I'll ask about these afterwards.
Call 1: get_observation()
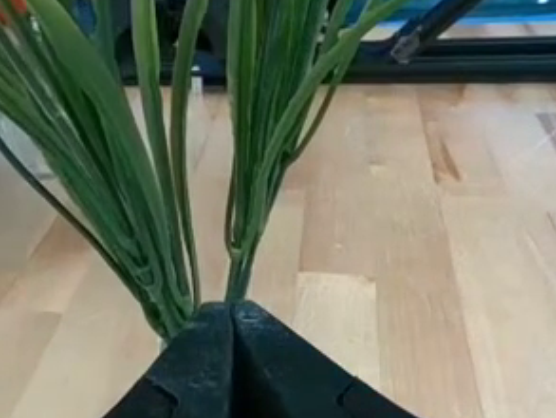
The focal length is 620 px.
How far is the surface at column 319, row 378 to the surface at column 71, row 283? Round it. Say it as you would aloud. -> Thirty-five centimetres
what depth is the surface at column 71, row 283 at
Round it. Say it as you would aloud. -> Forty centimetres
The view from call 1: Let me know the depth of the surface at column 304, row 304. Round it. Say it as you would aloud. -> Thirty-eight centimetres
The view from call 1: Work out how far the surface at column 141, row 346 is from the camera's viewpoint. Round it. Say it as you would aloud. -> Thirty-five centimetres
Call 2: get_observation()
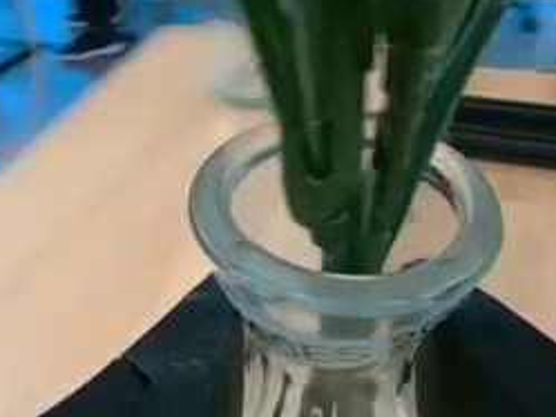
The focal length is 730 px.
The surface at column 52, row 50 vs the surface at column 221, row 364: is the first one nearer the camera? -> Nope
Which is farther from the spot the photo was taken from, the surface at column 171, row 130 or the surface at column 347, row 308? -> The surface at column 171, row 130
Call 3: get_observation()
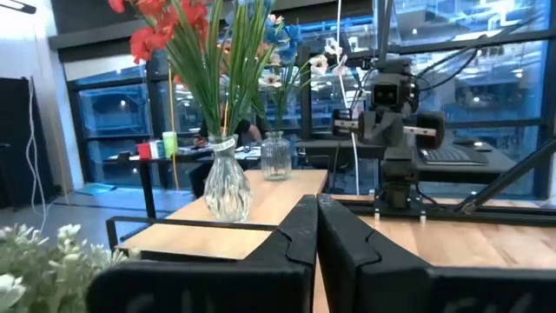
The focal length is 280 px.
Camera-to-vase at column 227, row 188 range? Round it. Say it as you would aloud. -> Thirty-five centimetres
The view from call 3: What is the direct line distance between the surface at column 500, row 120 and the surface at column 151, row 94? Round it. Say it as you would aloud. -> Four hundred six centimetres
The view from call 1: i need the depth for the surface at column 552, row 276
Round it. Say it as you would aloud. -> Forty-one centimetres
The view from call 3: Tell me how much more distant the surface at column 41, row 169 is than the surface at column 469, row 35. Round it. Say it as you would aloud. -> Fifty-three centimetres
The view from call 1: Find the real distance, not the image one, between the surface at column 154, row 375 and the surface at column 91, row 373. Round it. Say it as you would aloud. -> Twenty-eight centimetres
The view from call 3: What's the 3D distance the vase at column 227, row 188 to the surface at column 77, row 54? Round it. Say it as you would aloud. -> Four hundred fifty-five centimetres
